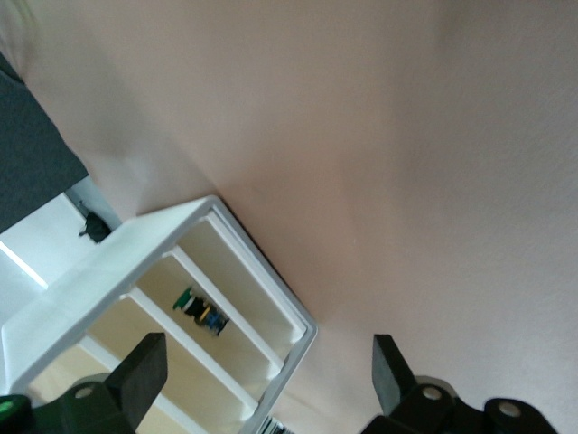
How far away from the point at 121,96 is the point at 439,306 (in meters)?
0.450

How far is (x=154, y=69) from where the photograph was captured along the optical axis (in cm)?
36.5

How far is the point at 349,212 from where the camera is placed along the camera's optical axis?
1.119 feet

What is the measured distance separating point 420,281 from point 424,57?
0.711 ft

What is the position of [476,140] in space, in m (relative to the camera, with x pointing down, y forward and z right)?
(-0.052, 0.225, 0.120)

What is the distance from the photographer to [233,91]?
0.321 metres

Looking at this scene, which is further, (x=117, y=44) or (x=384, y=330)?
(x=384, y=330)

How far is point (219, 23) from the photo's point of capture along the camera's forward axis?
28.0cm

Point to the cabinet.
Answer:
[135, 244]

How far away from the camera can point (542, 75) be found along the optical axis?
0.183 m

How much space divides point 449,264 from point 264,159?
20.4 cm

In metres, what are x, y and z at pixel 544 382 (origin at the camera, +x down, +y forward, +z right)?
(0.160, 0.343, 0.249)

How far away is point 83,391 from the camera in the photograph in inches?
4.15

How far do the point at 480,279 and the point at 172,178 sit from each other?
417 mm

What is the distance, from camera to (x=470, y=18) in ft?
0.605

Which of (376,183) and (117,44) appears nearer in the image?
(376,183)

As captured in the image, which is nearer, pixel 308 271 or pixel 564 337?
pixel 564 337

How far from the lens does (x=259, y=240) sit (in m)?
0.489

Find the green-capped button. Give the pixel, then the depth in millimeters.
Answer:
[196, 309], 506 millimeters
